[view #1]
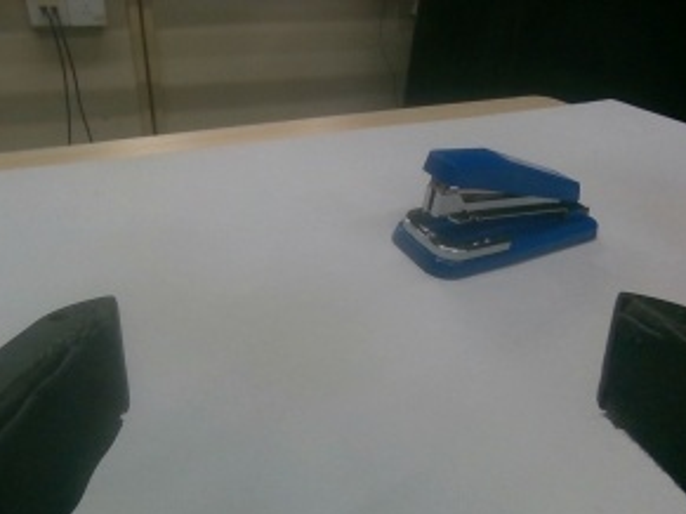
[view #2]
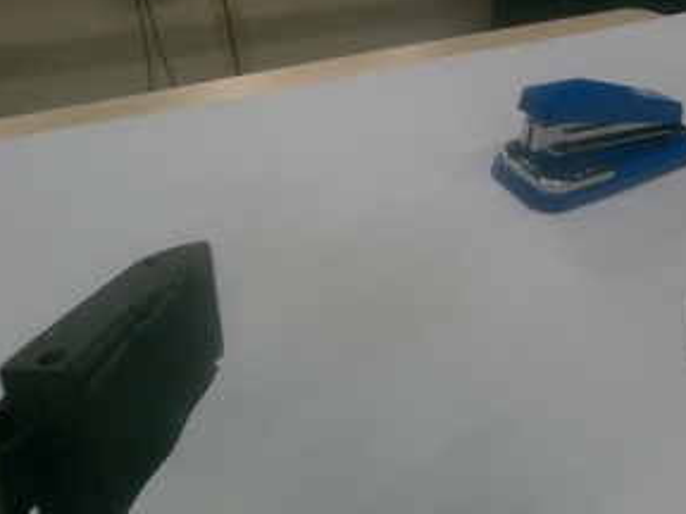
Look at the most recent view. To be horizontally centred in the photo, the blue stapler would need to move left.
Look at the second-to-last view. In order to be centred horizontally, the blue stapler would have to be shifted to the left.
